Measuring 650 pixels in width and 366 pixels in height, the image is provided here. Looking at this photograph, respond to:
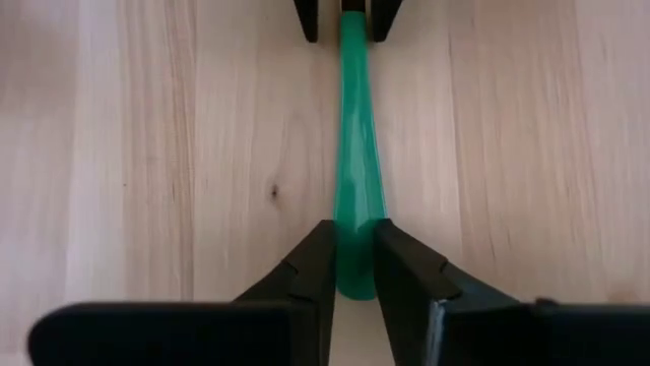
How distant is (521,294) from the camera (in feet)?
0.33

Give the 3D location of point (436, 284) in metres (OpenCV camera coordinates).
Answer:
(0.022, 0.020, 0.066)

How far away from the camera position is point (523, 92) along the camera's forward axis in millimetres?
104

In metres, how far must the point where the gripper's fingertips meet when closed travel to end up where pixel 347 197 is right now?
0.02

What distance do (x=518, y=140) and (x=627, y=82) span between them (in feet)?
0.13

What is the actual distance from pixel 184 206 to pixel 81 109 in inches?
1.83

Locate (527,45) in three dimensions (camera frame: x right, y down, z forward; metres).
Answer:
(0.065, -0.044, 0.105)

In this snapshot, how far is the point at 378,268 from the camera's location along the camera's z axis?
0.10 m

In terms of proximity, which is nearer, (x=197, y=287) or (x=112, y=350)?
(x=112, y=350)

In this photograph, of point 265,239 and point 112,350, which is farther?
point 265,239

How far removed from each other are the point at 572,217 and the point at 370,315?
69mm

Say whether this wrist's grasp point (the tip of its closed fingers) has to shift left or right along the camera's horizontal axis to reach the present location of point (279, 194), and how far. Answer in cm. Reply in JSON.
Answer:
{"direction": "left", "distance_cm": 2.4}

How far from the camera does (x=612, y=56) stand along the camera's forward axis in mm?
104

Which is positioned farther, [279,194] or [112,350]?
[279,194]

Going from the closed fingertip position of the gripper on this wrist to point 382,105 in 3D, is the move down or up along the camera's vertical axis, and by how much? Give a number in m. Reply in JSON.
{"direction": "up", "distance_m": 0.043}

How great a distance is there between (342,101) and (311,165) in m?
0.02

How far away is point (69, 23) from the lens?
0.355 ft

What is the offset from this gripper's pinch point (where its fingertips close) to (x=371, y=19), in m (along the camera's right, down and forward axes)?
(0.005, -0.072, 0.000)

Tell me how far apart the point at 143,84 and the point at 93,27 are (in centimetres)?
2.6

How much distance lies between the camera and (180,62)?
4.19 inches

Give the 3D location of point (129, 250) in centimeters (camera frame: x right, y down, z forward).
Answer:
(-6.0, 2.1, 10.3)

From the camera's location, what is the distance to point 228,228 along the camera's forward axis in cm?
10.3

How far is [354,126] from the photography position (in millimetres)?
100

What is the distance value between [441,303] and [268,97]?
0.08 m

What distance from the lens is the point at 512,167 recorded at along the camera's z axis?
0.10 m
